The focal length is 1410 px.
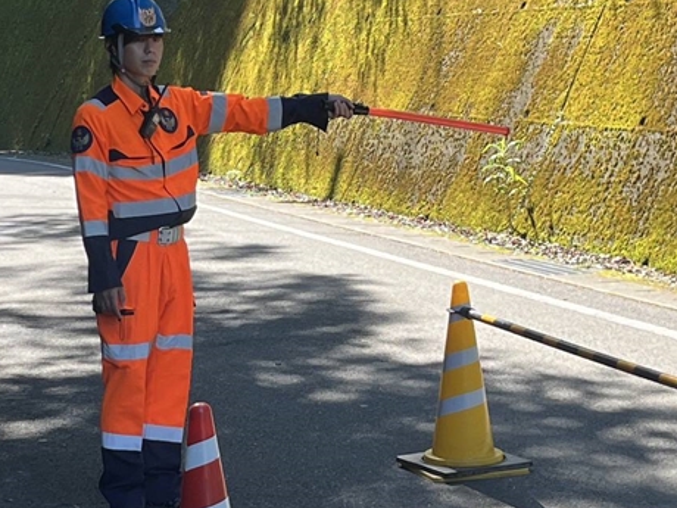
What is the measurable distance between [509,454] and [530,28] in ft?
28.9

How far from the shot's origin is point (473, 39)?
1565cm

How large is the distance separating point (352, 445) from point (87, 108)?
2146 mm

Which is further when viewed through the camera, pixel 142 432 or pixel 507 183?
pixel 507 183

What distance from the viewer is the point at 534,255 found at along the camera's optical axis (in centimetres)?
1266

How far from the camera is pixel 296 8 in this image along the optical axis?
2094 centimetres

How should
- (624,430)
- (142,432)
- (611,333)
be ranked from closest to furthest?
(142,432) < (624,430) < (611,333)

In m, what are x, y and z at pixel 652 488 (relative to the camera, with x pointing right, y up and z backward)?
(1.31, -0.98, -6.00)

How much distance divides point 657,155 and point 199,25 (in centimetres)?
1436

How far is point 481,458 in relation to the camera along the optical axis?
20.3ft

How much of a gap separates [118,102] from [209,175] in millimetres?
16238

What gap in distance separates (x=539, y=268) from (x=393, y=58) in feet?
20.5

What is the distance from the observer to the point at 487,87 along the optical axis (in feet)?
49.0

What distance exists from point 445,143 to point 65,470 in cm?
945

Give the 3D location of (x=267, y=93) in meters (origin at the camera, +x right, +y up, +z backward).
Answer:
(-1.06, 2.38, -20.81)

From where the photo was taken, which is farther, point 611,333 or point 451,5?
point 451,5

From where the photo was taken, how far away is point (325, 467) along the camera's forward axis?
20.6 feet

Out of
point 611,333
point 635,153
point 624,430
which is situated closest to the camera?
point 624,430

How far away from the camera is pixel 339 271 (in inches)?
455

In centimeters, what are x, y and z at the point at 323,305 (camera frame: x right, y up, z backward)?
(-11, -36, -1000)

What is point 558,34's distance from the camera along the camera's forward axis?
1406 cm

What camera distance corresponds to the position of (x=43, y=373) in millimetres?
8111

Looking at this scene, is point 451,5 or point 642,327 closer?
point 642,327
